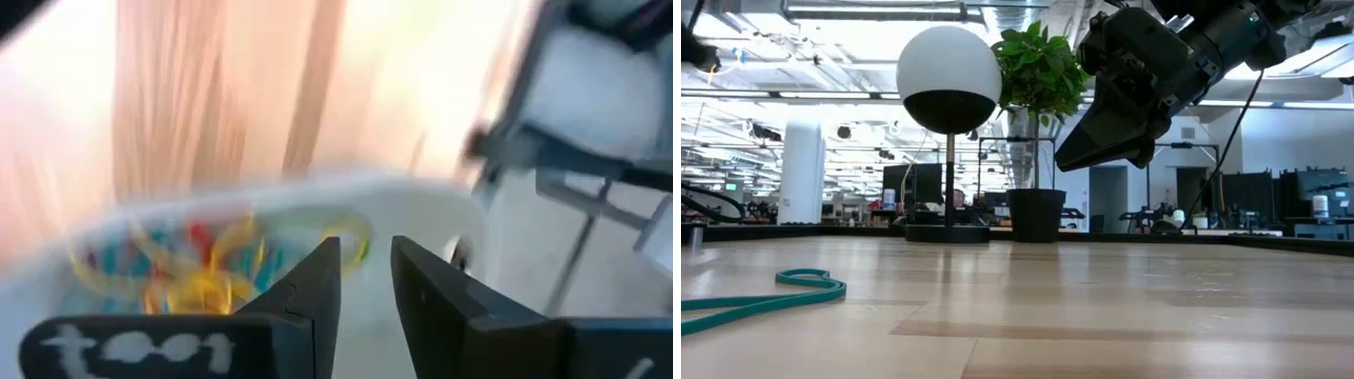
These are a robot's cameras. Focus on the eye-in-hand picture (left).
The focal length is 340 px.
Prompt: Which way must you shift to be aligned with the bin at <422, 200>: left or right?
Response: Right, that's it.

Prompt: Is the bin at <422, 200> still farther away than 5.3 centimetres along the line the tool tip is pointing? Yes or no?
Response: yes

